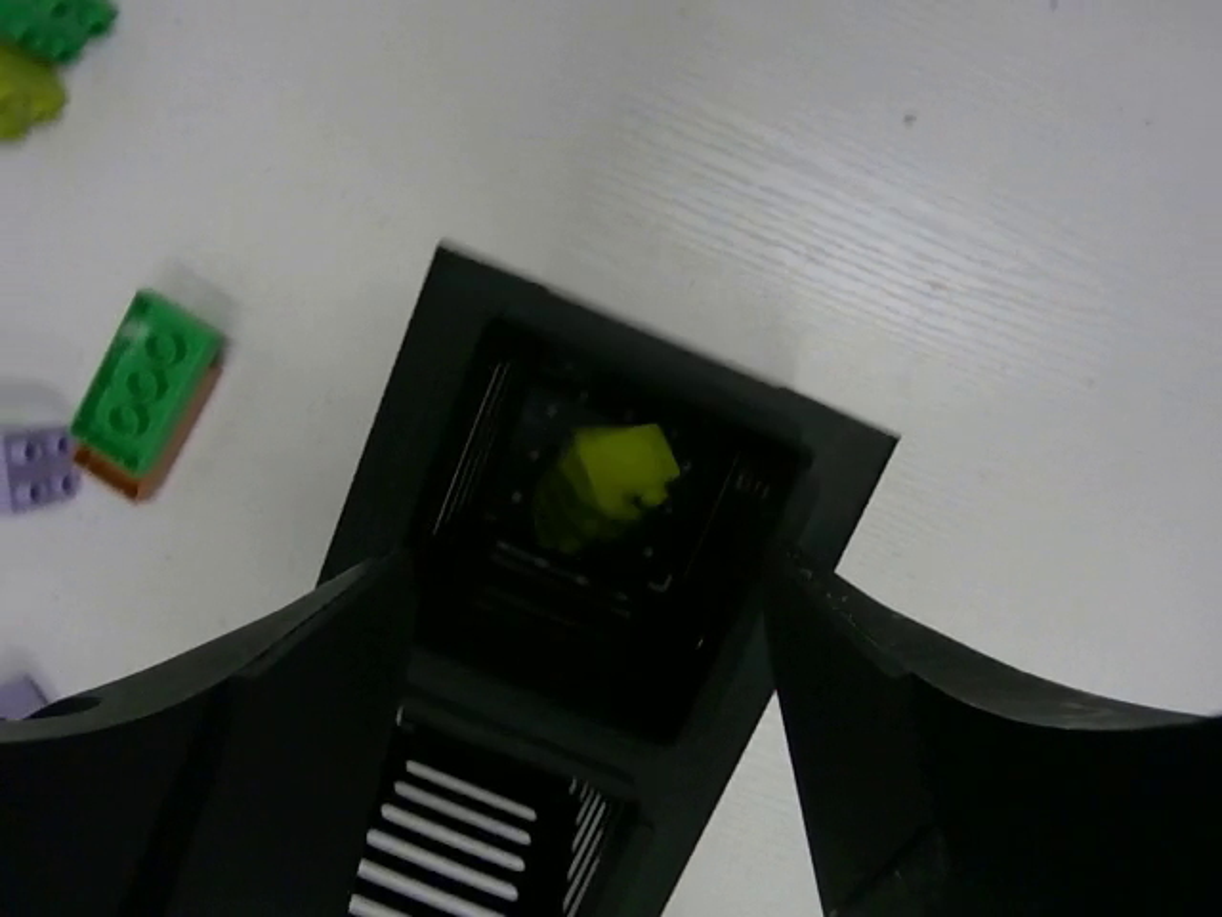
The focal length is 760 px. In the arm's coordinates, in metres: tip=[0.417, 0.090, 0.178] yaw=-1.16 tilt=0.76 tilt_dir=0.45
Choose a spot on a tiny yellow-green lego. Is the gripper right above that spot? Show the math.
Tiny yellow-green lego: pixel (613, 472)
Going straight down, the gripper lands at: (614, 487)
Offset right in the picture ≈ 0.000 m
Offset up in the picture ≈ 0.004 m
Picture right, in the arm's axes = (cos(yaw), sin(yaw)) = (cos(-1.16), sin(-1.16)) = (0.399, -0.917)
Picture up, in the arm's axes = (-sin(yaw), cos(yaw)) = (0.917, 0.399)
Move = offset right × picture right + offset up × picture up = 0.000 × (0.399, -0.917) + 0.004 × (0.917, 0.399) = (0.004, 0.002) m
Target = tip + move = (0.417, 0.090) + (0.004, 0.002) = (0.421, 0.092) m
Length of the move = √(0.004² + 0.002²) = 0.004 m
Lined up (within 0.02 m)? 0.004 < 0.02, so yes
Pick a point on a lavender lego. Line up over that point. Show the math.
Lavender lego: pixel (41, 476)
Going straight down, the gripper lands at: (614, 487)
Offset right in the picture ≈ -0.225 m
Offset up in the picture ≈ 0.001 m
Picture right, in the arm's axes = (cos(yaw), sin(yaw)) = (cos(-1.16), sin(-1.16)) = (0.399, -0.917)
Picture up, in the arm's axes = (-sin(yaw), cos(yaw)) = (0.917, 0.399)
Move = offset right × picture right + offset up × picture up = -0.225 × (0.399, -0.917) + 0.001 × (0.917, 0.399) = (-0.089, 0.207) m
Target = tip + move = (0.417, 0.090) + (-0.089, 0.207) = (0.328, 0.297) m
Length of the move = √((-0.089)² + 0.207²) = 0.225 m
Already lined up (within 0.02 m)? 0.225 ≥ 0.02, so no
